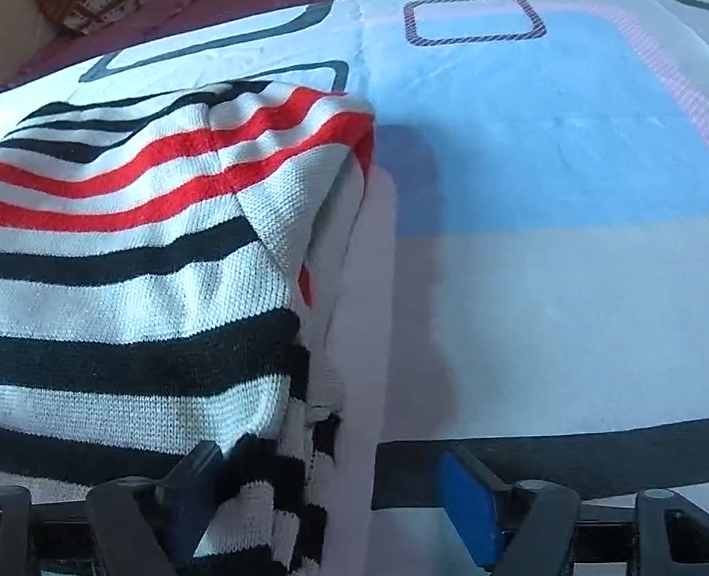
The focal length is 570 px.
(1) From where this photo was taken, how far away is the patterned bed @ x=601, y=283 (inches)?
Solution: About 8.1 inches from the camera.
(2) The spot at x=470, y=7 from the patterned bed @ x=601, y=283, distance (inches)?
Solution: They're about 13.8 inches apart.
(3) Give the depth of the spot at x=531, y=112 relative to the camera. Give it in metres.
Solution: It's about 0.304 metres away.
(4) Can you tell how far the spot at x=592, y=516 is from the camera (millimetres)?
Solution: 84 millimetres, roughly.
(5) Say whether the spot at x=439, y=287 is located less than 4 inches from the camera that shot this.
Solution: no
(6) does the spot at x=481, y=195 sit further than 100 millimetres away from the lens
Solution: yes
